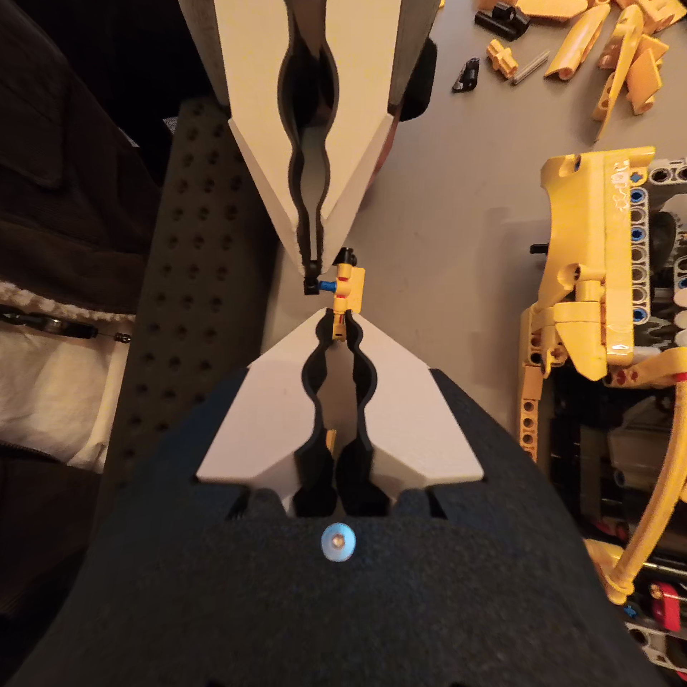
Input: I need the actual distance from pixel (291, 536) to pixel (646, 338), not the on-screen one. [cm] Format: JSON
Output: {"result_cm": 15.7}
Input: Is the camera closer to pixel (118, 84) than to pixel (291, 536)? Format: JSON
Output: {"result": false}
Input: How far is pixel (610, 19) away from pixel (452, 441)? [cm] Format: JSON
Output: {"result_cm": 26.7}
